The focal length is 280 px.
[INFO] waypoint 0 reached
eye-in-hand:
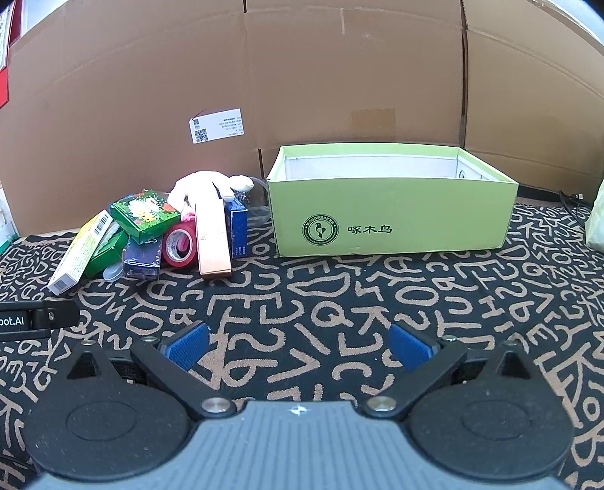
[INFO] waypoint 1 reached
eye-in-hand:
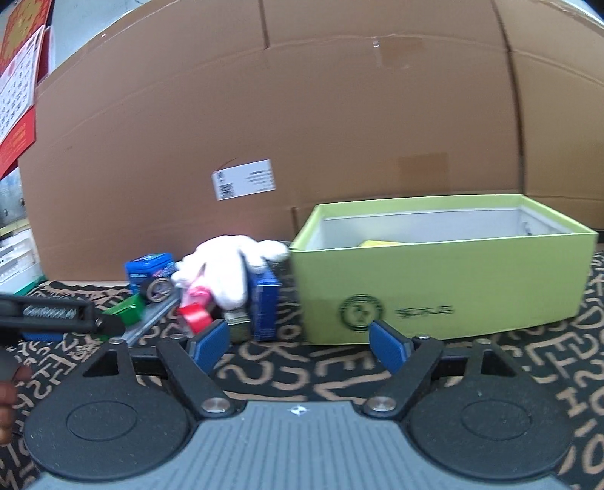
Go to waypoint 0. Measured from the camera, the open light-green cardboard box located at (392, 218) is 27.0 centimetres away.
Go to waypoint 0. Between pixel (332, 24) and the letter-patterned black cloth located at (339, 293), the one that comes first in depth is the letter-patterned black cloth located at (339, 293).
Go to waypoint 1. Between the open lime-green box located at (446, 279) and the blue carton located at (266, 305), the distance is 14.6 centimetres.
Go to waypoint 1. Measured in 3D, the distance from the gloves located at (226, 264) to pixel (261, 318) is 6.9 centimetres.
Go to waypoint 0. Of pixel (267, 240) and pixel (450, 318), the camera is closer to pixel (450, 318).
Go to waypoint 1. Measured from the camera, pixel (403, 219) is 32.5 centimetres away.
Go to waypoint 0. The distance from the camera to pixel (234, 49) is 30.6 centimetres.
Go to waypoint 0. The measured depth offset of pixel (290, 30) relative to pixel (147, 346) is 21.7 centimetres.
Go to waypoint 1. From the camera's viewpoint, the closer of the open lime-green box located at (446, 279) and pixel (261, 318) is the open lime-green box located at (446, 279).
